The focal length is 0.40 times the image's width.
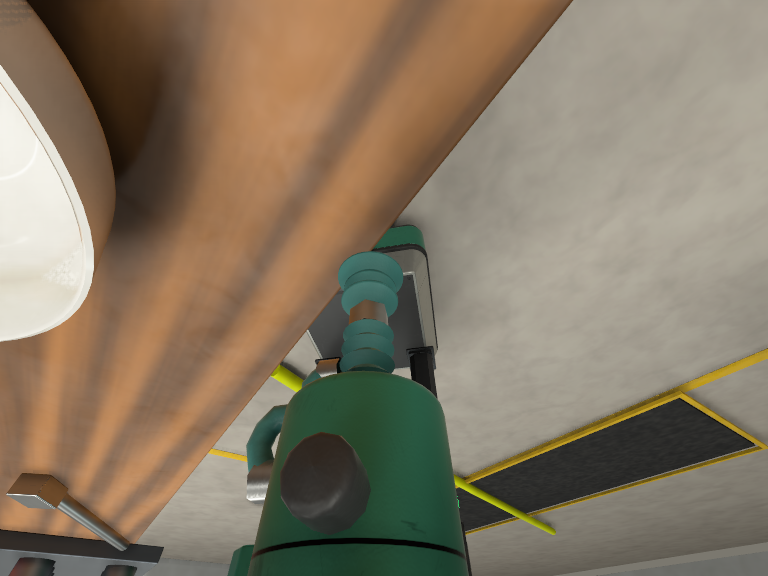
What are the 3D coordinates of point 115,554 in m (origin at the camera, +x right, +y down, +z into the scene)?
(-0.475, 0.471, 0.577)

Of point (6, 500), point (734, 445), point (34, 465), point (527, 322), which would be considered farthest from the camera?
point (734, 445)

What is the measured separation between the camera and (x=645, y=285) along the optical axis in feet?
4.38

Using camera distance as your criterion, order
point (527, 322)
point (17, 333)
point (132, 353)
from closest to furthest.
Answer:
point (17, 333)
point (132, 353)
point (527, 322)

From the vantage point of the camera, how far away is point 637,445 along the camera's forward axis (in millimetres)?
2313

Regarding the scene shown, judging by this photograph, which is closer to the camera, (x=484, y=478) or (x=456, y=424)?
(x=456, y=424)

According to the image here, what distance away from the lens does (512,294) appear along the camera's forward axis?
1.36 metres

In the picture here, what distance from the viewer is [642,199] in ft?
3.55

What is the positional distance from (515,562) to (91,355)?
7376 millimetres

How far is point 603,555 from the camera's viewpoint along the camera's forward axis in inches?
201.86

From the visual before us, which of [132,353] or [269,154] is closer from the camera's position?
[269,154]

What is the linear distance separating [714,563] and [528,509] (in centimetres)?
495.6

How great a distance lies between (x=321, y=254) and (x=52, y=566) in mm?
846

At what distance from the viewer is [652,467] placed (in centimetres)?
259.4

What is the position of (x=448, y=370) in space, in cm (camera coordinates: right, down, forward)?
(34.2, 43.8, 173.1)

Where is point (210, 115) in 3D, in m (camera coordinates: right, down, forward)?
(-0.066, -0.065, 0.124)

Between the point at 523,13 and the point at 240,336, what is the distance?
0.689ft

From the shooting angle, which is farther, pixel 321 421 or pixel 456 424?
pixel 456 424

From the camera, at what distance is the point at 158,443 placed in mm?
315

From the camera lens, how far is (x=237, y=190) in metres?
0.14

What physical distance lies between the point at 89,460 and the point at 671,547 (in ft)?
23.83

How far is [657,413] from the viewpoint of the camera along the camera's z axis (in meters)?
2.00

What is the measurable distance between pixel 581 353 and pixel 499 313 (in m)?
0.56
